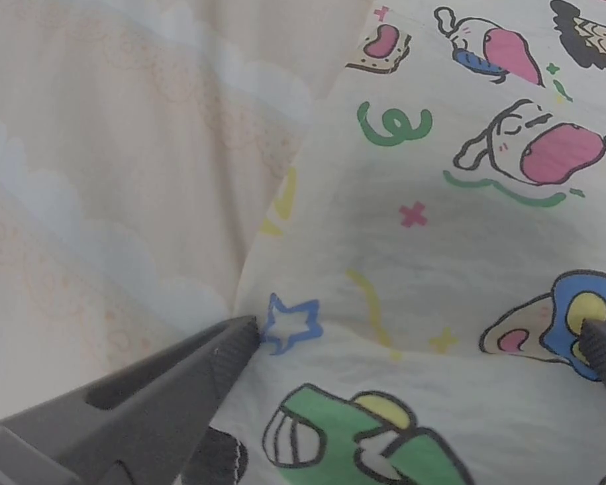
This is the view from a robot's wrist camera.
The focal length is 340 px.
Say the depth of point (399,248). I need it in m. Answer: 0.092
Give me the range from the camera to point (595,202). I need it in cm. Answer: 8.2
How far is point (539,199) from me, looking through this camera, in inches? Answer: 3.4
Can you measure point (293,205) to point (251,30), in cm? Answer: 7.1
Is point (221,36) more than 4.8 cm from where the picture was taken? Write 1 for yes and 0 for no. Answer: 1
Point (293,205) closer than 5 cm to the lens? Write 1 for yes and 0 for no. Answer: 0
